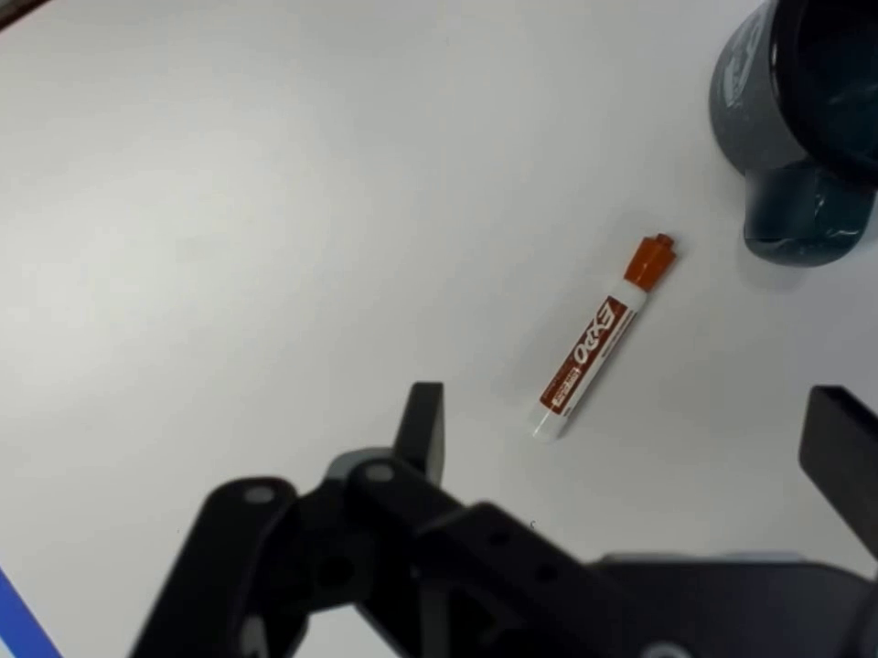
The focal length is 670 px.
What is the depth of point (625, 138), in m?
0.338
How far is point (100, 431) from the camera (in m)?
0.365
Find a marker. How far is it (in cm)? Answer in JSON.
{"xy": [655, 254], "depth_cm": 33.8}
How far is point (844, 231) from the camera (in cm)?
26.2
